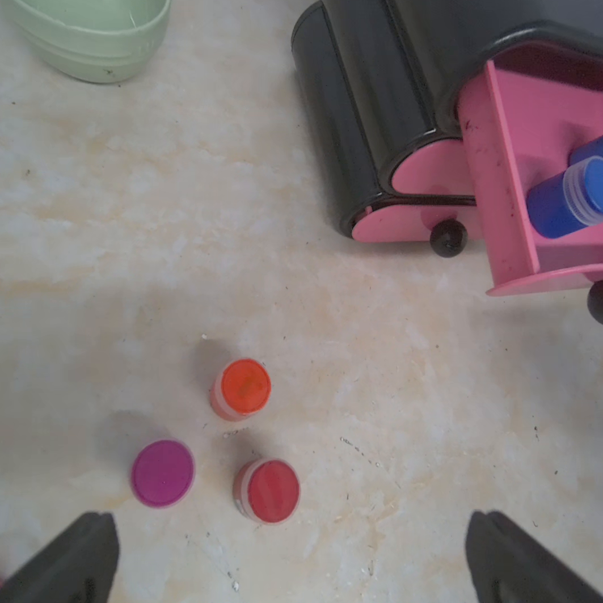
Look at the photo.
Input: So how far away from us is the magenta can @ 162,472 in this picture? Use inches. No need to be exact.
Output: Around 8 in
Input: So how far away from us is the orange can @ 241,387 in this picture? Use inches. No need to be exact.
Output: Around 9 in
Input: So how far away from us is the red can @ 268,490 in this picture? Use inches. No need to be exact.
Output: Around 8 in
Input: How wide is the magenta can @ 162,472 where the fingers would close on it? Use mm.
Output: Around 31 mm
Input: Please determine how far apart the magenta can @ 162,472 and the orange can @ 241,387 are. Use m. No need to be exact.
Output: Around 0.06 m
